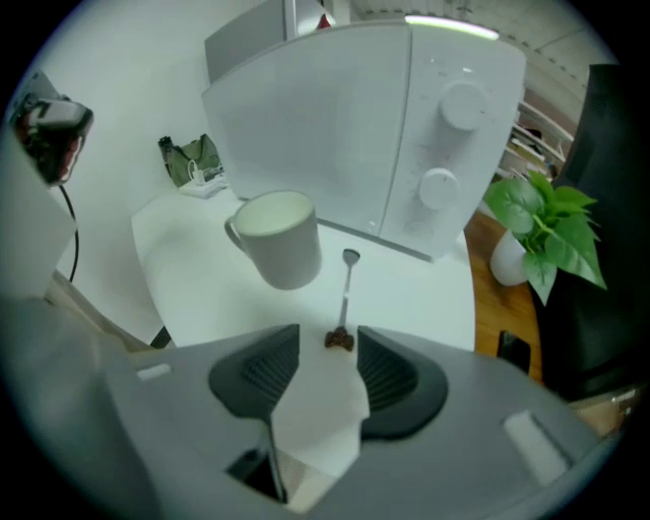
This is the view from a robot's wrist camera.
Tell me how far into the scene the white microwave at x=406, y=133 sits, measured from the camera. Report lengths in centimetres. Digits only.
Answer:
10.9
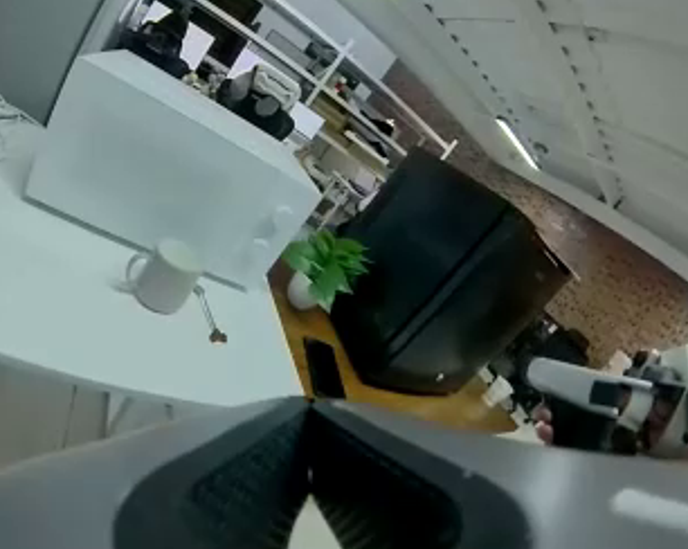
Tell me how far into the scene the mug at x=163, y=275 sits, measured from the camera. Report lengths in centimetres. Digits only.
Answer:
43.4
